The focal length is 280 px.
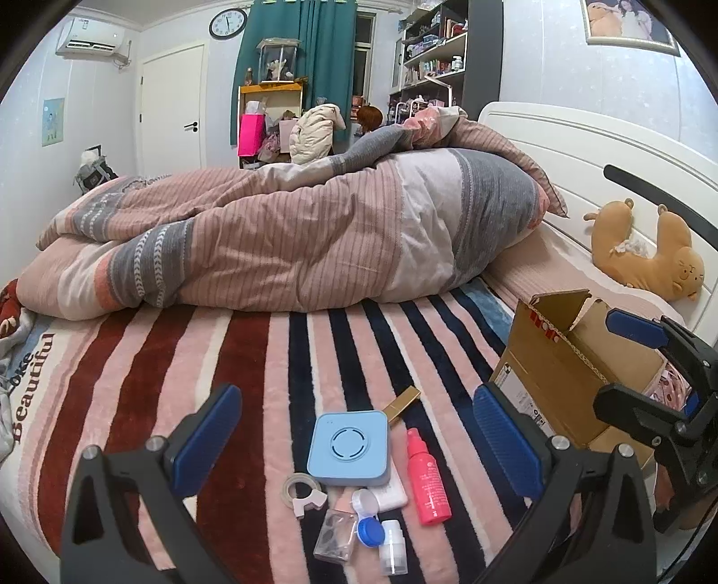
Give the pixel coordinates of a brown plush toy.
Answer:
(647, 272)

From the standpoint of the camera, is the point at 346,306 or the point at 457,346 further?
the point at 346,306

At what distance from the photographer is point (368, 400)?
34.2 centimetres

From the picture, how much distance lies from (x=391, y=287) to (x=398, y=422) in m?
0.237

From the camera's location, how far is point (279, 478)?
0.789 feet

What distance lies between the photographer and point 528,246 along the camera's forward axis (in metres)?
0.612

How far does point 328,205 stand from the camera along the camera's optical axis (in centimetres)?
44.0

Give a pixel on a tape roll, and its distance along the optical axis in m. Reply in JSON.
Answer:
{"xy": [301, 489], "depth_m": 0.234}

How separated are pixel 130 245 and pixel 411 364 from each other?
50.6 centimetres

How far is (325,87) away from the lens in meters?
2.106

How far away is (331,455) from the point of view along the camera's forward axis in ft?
0.805

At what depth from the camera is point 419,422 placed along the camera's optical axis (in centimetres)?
31.8

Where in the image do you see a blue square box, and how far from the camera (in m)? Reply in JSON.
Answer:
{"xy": [349, 448], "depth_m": 0.248}

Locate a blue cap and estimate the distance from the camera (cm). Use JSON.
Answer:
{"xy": [367, 529], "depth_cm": 17.8}

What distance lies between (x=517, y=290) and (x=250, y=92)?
2793 mm

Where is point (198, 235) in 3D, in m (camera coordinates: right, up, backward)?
(-0.251, 0.108, -0.372)

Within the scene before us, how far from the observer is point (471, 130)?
1.866 feet

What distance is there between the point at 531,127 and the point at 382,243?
1081mm

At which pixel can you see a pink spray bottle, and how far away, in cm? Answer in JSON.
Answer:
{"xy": [426, 478], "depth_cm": 23.0}

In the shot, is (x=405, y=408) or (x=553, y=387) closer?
(x=553, y=387)

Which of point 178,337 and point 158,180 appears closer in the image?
point 178,337

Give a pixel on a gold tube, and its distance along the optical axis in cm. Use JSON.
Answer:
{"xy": [404, 403], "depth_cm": 32.5}

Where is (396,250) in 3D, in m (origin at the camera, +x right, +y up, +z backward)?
(0.063, 0.089, -0.450)
